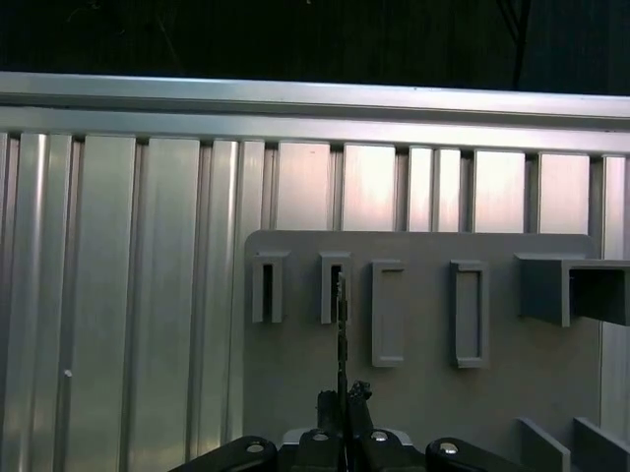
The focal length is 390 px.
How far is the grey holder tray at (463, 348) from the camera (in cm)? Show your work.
True size ~ 20.6 cm
Opposite edges: (245, 348), (598, 353)
Size in the image = sqrt((598 - 245)**2 + (353 - 348)**2) = 353 px
Depth = focal length * true size / size in the image = 390 * 20.6 / 353 = 22.8 cm
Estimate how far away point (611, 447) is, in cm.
19.6
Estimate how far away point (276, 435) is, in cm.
22.3
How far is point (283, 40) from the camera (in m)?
1.026
